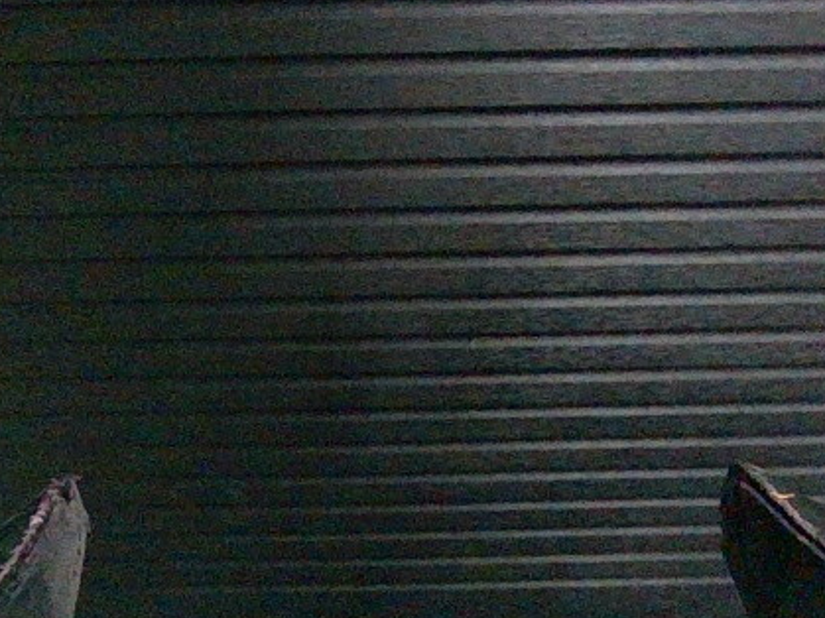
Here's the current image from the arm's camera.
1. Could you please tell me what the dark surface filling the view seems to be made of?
Possibly metal or plastic, but it's hard to tell.
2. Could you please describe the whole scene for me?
The view is dim and grainy, and almost all of it is filled by a dark surface with horizontal ridges or slats. The tips of two gripper fingers show at the lower left and lower right, with nothing held between them.
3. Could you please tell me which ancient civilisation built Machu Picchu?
The Inca.
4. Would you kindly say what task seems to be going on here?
No clear task; the open gripper is facing a dark surface.
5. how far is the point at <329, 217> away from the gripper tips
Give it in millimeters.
~269 mm
